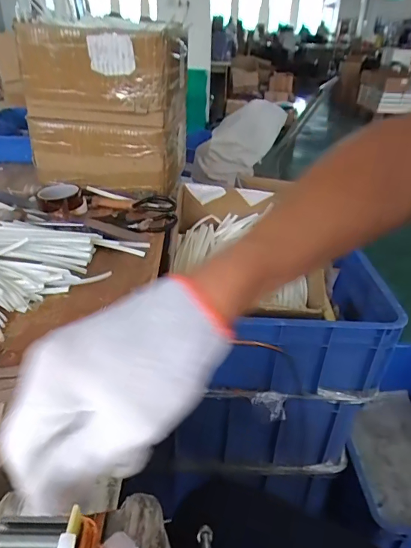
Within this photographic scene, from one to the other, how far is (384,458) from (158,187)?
1102mm

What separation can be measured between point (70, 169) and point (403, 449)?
1.344 m

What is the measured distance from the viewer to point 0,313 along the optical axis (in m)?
0.586

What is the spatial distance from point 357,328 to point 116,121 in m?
0.720

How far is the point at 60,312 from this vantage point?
601 millimetres

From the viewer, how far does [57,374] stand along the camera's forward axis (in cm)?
20.2

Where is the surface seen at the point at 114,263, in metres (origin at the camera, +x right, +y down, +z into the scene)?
(-0.163, -0.019, 0.730)

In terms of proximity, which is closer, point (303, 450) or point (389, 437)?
point (303, 450)

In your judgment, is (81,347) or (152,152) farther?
(152,152)

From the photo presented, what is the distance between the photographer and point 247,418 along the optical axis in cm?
85.5

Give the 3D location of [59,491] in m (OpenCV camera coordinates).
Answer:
(-0.072, 0.107, 0.201)

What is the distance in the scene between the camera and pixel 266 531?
52.4 cm

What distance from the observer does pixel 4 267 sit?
655 millimetres

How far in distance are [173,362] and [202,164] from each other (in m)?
2.703

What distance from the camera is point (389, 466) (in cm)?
128.3

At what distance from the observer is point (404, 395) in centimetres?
151.6

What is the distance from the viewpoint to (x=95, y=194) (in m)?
0.991

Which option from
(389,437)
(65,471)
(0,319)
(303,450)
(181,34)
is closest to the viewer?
(65,471)

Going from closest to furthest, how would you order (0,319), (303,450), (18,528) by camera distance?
(18,528)
(0,319)
(303,450)

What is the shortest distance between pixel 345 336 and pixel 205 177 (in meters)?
2.294

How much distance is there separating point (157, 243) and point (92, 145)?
37.8cm

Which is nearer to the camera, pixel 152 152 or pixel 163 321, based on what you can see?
pixel 163 321

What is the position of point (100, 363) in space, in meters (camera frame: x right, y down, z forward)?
(-0.052, 0.044, 0.202)
